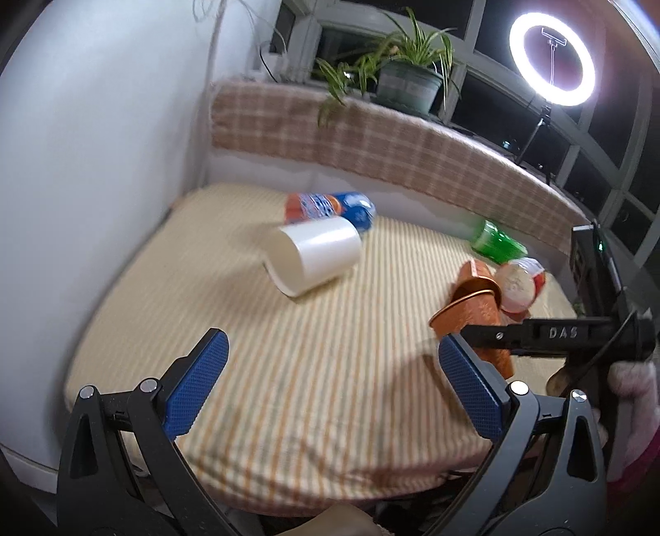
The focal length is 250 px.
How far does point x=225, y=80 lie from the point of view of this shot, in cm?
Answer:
The z-distance from the camera to point x=225, y=80 is 37.0 cm.
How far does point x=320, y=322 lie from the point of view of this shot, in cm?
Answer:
The z-distance from the camera to point x=320, y=322 is 26.1 cm.
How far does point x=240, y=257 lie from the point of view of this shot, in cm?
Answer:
The z-distance from the camera to point x=240, y=257 is 30.7 cm.
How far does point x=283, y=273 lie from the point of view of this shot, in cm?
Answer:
The z-distance from the camera to point x=283, y=273 is 27.2 cm.
